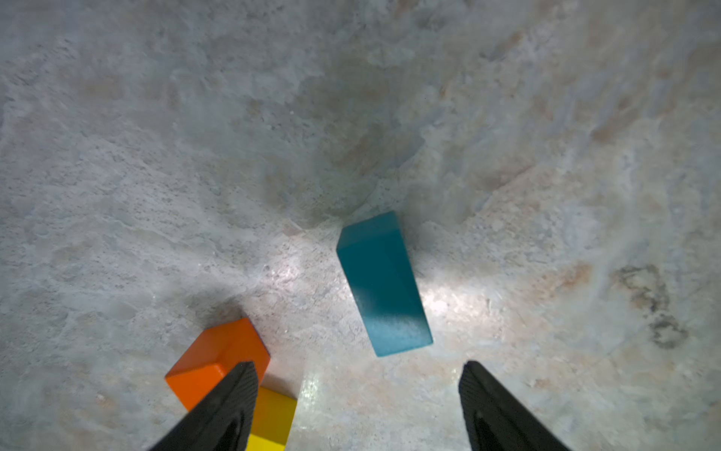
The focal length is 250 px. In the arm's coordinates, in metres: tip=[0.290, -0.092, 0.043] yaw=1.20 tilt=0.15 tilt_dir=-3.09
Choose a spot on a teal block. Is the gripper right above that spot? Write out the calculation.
Teal block: at (384, 284)
Where the gripper would land: (360, 311)
Offset right in the image ≈ 0.010 m
Offset up in the image ≈ 0.030 m
Image right, in the arm's axes = (cos(yaw), sin(yaw)) = (cos(1.20), sin(1.20)) = (0.362, 0.932)
Image up, in the arm's axes = (-sin(yaw), cos(yaw)) = (-0.932, 0.362)
Move = offset right · image right + offset up · image up = 0.010 · (0.362, 0.932) + 0.030 · (-0.932, 0.362) = (-0.024, 0.020) m
Goal = tip + move = (0.290, -0.092) + (-0.024, 0.020) = (0.266, -0.072) m
Length of the move = √((-0.024)² + 0.020²) = 0.031 m
Lined up (within 0.02 m)? 0.031 ≥ 0.02, so no
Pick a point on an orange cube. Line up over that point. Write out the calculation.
Orange cube: at (219, 359)
Where the gripper would land: (360, 311)
Offset right in the image ≈ -0.060 m
Offset up in the image ≈ -0.006 m
Image right, in the arm's axes = (cos(yaw), sin(yaw)) = (cos(1.20), sin(1.20)) = (0.362, 0.932)
Image up, in the arm's axes = (-sin(yaw), cos(yaw)) = (-0.932, 0.362)
Move = offset right · image right + offset up · image up = -0.060 · (0.362, 0.932) + (-0.006) · (-0.932, 0.362) = (-0.016, -0.058) m
Goal = tip + move = (0.290, -0.092) + (-0.016, -0.058) = (0.274, -0.150) m
Length of the move = √((-0.016)² + (-0.058)²) = 0.060 m
Lined up to begin with (within 0.02 m)? 0.060 ≥ 0.02, so no
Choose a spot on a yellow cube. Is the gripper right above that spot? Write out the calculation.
Yellow cube: at (273, 417)
Where the gripper would land: (360, 311)
Offset right in the image ≈ -0.047 m
Offset up in the image ≈ -0.056 m
Image right, in the arm's axes = (cos(yaw), sin(yaw)) = (cos(1.20), sin(1.20)) = (0.362, 0.932)
Image up, in the arm's axes = (-sin(yaw), cos(yaw)) = (-0.932, 0.362)
Move = offset right · image right + offset up · image up = -0.047 · (0.362, 0.932) + (-0.056) · (-0.932, 0.362) = (0.035, -0.064) m
Goal = tip + move = (0.290, -0.092) + (0.035, -0.064) = (0.325, -0.156) m
Length of the move = √(0.035² + (-0.064)²) = 0.073 m
Lined up (within 0.02 m)? 0.073 ≥ 0.02, so no
